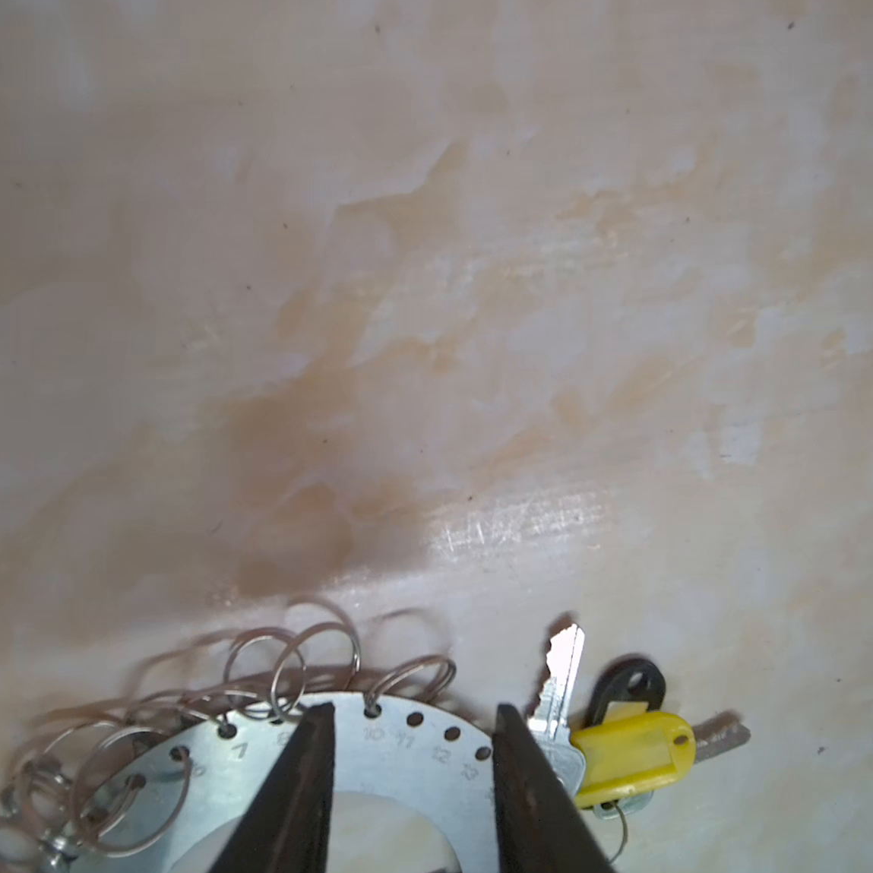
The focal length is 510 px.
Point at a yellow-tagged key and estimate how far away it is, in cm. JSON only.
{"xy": [638, 751], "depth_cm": 14.5}
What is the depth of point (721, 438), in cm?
13.1
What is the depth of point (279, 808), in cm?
6.9
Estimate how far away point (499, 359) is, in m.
0.115
